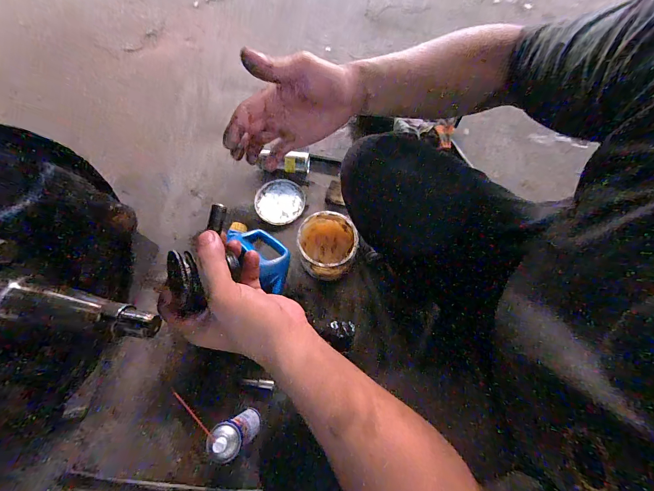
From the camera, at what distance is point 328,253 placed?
32.53 inches

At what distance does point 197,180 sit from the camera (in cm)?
92.5

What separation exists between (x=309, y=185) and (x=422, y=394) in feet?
2.15

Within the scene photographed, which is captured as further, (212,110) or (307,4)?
(307,4)

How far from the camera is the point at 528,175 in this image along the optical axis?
0.97 m

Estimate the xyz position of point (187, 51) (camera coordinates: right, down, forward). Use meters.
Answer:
(-0.604, -0.841, 1.274)

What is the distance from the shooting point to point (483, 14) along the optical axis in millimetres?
1270

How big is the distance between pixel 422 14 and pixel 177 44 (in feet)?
3.39

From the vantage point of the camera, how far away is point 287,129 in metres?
0.35

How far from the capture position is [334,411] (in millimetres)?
234

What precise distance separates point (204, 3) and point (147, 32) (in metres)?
0.30

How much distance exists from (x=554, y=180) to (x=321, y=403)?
3.526 ft

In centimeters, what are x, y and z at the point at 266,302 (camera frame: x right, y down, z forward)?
(-5.1, 4.7, 24.5)

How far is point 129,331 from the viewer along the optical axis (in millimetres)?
300

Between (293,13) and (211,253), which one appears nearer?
(211,253)

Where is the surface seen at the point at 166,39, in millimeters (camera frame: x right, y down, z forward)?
(-674, -865, 1236)

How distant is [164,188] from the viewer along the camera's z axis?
877 millimetres

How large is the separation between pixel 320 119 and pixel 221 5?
1.45 metres

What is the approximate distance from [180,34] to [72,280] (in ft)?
4.28

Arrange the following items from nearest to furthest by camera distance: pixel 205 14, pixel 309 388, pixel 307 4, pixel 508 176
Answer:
pixel 309 388, pixel 508 176, pixel 205 14, pixel 307 4

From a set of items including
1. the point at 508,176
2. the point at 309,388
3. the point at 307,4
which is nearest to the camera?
the point at 309,388

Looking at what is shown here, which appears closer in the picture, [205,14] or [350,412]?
[350,412]

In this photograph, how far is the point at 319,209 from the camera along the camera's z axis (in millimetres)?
923
